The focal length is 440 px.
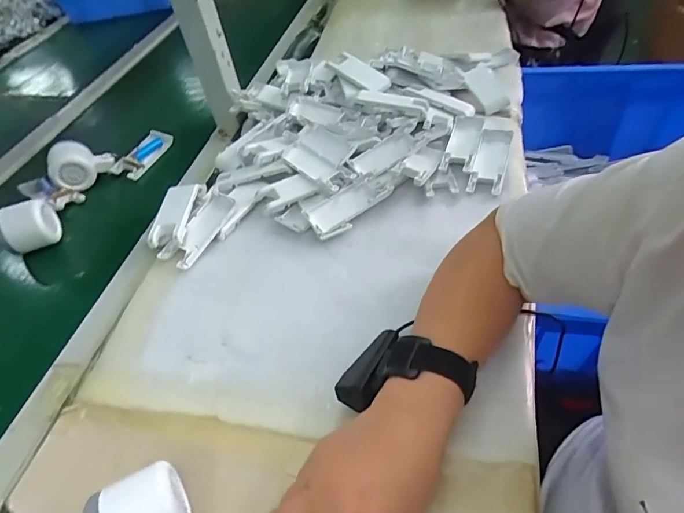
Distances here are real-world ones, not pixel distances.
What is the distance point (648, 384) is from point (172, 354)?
1.248ft

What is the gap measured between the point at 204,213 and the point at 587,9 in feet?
3.341

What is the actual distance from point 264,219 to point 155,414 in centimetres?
23.5

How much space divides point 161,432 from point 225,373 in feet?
0.233

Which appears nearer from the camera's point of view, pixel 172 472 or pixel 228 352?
pixel 172 472

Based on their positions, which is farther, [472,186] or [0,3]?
[0,3]

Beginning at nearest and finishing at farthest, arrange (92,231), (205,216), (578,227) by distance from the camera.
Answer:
(578,227) → (205,216) → (92,231)

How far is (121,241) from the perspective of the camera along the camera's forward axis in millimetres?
645

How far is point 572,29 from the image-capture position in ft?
3.206

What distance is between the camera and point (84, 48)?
1025 mm

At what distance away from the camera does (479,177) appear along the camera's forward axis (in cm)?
53.0

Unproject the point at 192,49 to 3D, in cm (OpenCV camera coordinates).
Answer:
(-19.7, -27.4, 58.2)

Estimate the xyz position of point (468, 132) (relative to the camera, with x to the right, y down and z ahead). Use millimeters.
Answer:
(166, -162, 579)

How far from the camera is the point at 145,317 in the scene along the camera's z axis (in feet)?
1.467

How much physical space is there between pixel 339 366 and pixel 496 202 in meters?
0.272

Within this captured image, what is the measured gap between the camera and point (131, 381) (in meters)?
0.404

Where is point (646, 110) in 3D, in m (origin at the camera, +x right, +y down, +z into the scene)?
(0.512, -0.246, 0.740)

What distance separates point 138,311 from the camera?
17.84 inches

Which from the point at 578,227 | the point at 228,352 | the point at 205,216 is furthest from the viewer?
the point at 205,216

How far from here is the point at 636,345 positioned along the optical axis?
26.5 cm

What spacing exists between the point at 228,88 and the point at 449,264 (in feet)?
1.375

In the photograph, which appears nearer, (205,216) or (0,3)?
(205,216)

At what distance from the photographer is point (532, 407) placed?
36.7cm
